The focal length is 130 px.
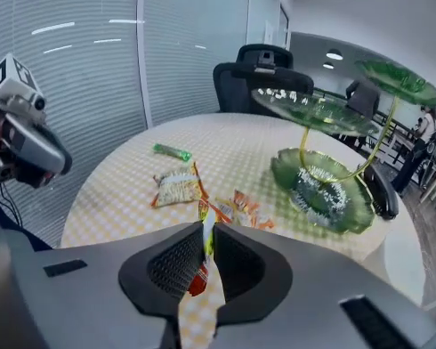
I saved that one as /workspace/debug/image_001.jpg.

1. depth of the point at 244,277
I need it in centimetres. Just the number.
7.5
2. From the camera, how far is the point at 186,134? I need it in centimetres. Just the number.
46.8
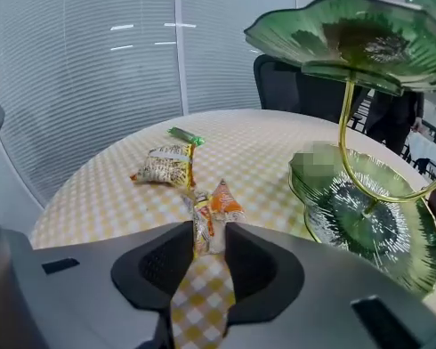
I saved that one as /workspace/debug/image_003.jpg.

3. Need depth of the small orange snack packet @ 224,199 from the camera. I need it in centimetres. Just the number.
13.5
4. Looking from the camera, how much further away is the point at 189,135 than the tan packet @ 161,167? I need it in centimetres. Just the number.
12.4
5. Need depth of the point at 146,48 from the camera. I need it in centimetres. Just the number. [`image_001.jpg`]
42.7
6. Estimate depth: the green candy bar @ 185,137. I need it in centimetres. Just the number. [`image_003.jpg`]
31.7
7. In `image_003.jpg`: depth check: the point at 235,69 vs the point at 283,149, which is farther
point at 235,69
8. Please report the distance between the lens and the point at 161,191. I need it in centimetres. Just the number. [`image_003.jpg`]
19.2
